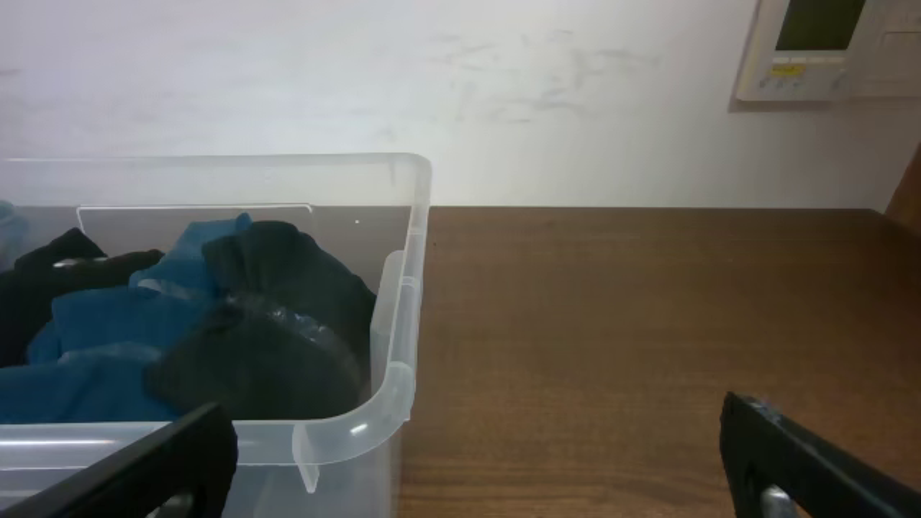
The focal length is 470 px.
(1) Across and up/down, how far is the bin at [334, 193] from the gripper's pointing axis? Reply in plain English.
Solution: In the end effector's frame, pointing the fingers straight at the bin at [334, 193] calls for a shift of 0.101 m to the left and 0.039 m down.
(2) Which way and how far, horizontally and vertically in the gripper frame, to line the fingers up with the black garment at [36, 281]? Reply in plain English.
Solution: You'd move 0.299 m to the left and 0.080 m down.
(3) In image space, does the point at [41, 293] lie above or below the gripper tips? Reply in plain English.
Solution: The point at [41, 293] appears above the gripper tips in the photo.
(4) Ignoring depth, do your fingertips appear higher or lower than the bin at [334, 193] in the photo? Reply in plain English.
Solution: In the photo, the fingertips appear lower than the bin at [334, 193].
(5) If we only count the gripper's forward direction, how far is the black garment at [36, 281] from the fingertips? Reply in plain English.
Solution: 0.217 m forward.
